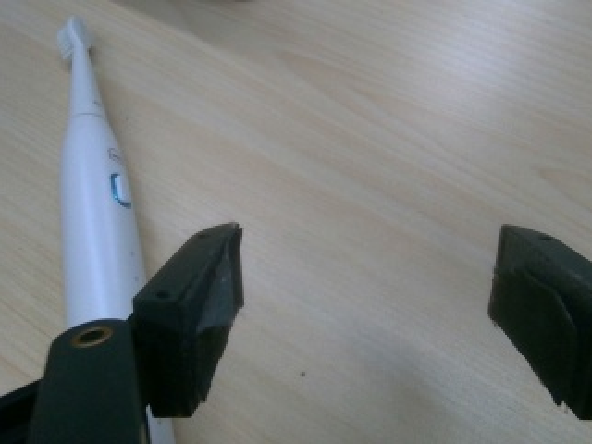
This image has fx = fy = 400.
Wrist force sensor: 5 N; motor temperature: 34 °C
**Question:** depth of the toothbrush at (98, 202)
Give it in cm. A rough figure will do. Say it as you would aloud.
**Answer:** fifteen centimetres

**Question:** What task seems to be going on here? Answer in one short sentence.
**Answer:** The open gripper seems to be getting ready to pick up the electric toothbrush.

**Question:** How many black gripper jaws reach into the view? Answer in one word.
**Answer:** Two

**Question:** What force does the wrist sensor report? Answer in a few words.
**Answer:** 5 N

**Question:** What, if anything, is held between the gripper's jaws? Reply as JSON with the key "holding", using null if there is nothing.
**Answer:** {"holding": null}

